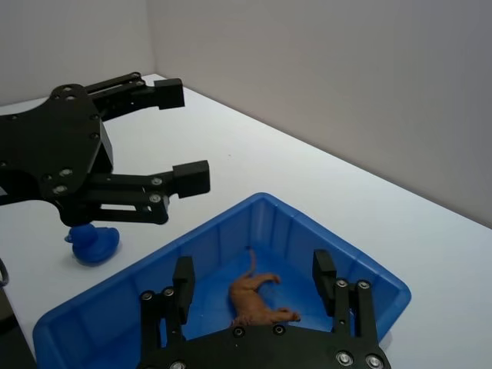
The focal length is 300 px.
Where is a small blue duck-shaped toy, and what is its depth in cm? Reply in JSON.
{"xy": [92, 244], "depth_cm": 33.0}
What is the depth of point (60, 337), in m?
0.224
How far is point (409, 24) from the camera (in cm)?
38.7
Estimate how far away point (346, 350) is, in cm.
11.3
